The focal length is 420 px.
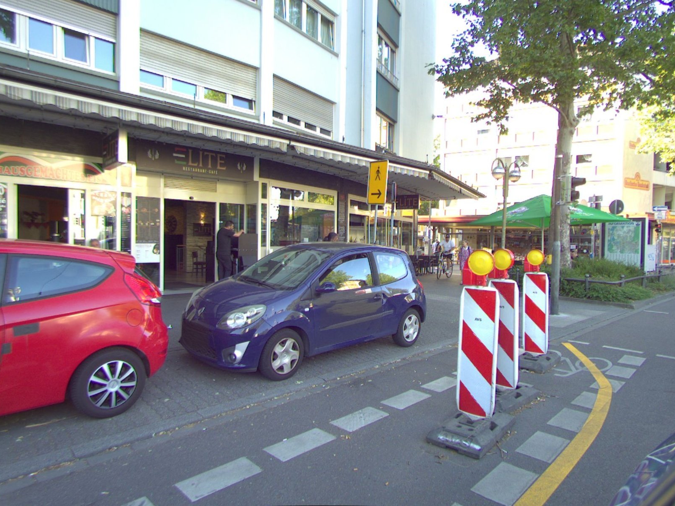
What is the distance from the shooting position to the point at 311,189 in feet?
42.2

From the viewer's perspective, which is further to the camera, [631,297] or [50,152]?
[631,297]

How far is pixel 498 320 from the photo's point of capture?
8.43m

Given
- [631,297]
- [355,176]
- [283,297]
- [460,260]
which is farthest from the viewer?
[460,260]

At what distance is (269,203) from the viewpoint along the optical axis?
1137 cm

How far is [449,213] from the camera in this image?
33314 millimetres

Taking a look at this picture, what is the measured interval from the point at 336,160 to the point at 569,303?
22.9 ft

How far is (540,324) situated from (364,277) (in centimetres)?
421

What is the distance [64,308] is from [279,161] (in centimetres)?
890

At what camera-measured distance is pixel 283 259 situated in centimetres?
554

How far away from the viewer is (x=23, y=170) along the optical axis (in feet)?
24.9

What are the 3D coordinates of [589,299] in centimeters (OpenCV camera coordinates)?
(653, 115, 1115)

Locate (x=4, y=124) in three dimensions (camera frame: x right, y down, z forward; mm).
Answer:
(-6035, -2238, 7346)

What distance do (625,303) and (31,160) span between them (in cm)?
1348

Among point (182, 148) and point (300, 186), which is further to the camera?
point (300, 186)

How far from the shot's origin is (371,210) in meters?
16.5

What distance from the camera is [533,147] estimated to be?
3227 centimetres

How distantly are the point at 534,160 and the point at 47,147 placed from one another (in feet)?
106

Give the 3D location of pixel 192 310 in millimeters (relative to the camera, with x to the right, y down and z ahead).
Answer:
(-1714, 650, 4875)

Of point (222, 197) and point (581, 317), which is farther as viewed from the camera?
point (222, 197)

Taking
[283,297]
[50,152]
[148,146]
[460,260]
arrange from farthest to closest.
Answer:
[460,260] → [148,146] → [50,152] → [283,297]

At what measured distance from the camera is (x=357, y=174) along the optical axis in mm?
14455

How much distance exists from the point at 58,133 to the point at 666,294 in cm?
1569
